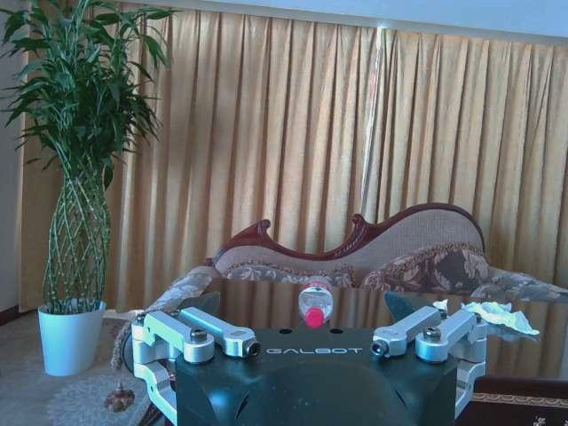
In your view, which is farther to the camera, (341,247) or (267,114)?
(267,114)

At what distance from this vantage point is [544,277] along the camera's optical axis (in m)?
2.693

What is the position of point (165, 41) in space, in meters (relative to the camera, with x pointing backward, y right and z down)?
(-2.529, -0.876, -1.285)

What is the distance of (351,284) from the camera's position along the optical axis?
1.917m

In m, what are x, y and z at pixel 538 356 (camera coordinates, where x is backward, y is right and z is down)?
(-0.586, 0.426, 0.235)

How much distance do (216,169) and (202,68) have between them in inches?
29.04

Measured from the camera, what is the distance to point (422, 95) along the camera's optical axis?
2.661m

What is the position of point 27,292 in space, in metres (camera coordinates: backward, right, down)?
(-2.581, -1.929, 0.559)

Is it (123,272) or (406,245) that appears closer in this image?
(406,245)

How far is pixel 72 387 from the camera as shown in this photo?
1.755 m

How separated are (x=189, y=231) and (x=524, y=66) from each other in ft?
9.387

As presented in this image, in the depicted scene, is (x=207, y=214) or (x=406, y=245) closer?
(x=406, y=245)

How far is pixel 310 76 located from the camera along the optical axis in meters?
2.581

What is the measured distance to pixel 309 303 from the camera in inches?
25.31

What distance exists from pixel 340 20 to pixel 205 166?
145.1 centimetres

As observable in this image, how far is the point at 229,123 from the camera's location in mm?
2592

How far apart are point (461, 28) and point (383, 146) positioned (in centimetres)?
100.6

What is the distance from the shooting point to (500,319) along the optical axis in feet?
2.356

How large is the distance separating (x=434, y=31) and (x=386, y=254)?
1781mm

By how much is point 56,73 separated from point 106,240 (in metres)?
0.913

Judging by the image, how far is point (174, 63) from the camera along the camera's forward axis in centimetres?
253.9
